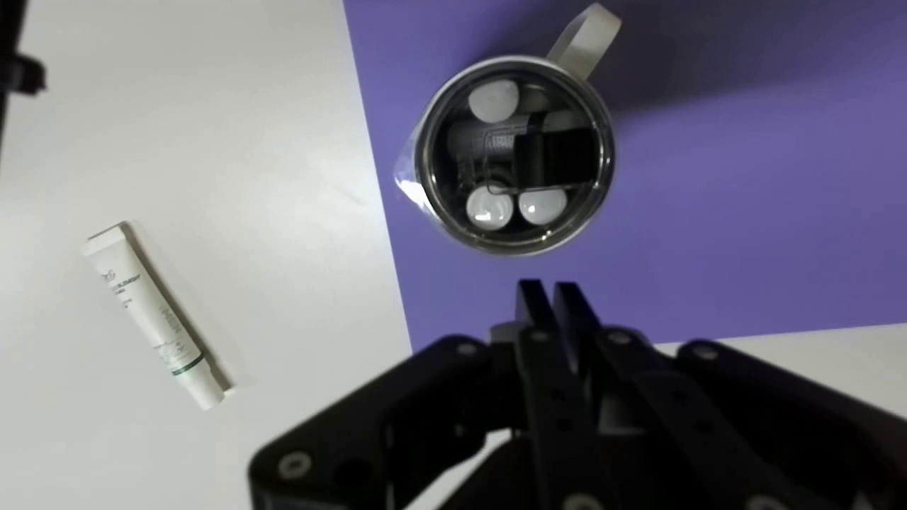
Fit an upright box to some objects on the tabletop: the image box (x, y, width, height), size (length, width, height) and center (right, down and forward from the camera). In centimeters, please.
white tube: [82, 225, 142, 184]; [14.0, 2.9, 1.9]; [-20.5, 4.6, 36.8] cm

